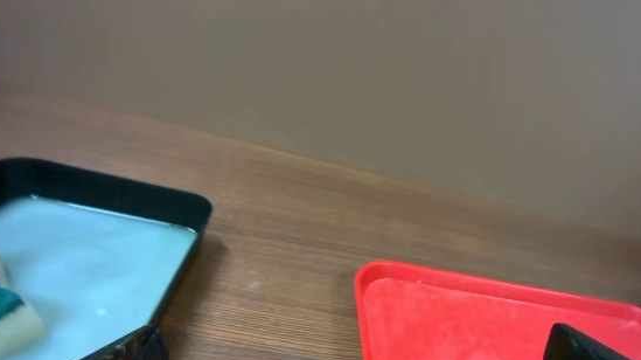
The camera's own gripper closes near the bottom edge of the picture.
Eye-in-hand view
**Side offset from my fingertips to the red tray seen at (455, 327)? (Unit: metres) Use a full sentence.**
To line the gripper up with the red tray, it needs to move 0.097 m to the right.

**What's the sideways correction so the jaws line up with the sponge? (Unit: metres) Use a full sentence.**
With respect to the gripper tips, the lateral displacement of the sponge is 0.206 m to the left.

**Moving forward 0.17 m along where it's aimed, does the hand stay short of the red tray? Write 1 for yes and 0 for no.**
1

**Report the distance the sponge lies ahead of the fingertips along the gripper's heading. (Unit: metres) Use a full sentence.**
The forward offset of the sponge from the gripper's fingertips along the approach axis is 0.102 m.

